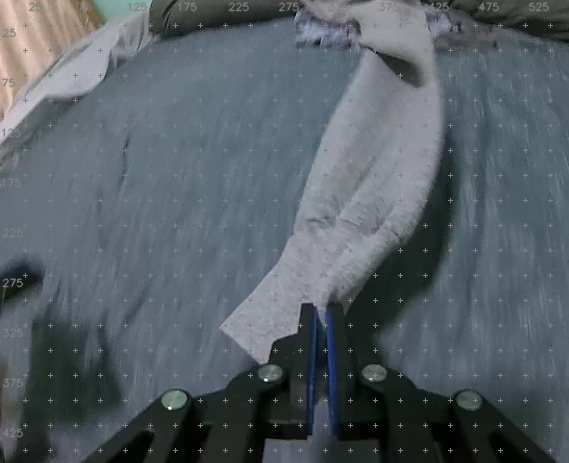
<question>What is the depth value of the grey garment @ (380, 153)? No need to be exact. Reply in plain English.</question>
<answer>Roughly 0.20 m.</answer>
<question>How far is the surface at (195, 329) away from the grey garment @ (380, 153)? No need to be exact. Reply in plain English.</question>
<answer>It's about 0.18 m.</answer>
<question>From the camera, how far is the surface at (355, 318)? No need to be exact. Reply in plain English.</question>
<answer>0.17 m.</answer>
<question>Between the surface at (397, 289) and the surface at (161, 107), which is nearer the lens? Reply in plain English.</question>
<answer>The closer one is the surface at (397, 289).</answer>
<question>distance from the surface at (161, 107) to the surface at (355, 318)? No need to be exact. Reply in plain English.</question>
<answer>I'd say 0.46 m.</answer>
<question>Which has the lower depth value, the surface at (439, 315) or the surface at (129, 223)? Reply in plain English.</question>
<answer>The nearer one is the surface at (439, 315).</answer>
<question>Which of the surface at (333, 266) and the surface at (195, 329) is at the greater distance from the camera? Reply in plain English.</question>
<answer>That would be the surface at (195, 329).</answer>
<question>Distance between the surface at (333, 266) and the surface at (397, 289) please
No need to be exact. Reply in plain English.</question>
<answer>They're about 0.05 m apart.</answer>
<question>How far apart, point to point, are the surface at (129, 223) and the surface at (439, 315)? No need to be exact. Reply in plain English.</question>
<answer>Best guess: 0.29 m.</answer>
